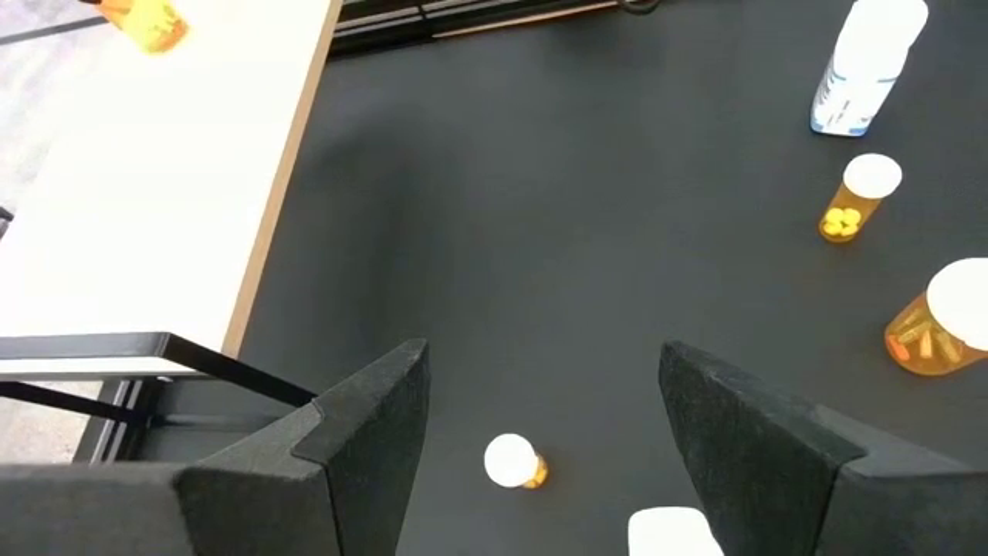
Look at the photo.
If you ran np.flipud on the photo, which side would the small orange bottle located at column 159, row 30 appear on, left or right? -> Left.
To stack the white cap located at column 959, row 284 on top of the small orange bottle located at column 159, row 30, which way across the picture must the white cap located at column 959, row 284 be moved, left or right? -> Left.
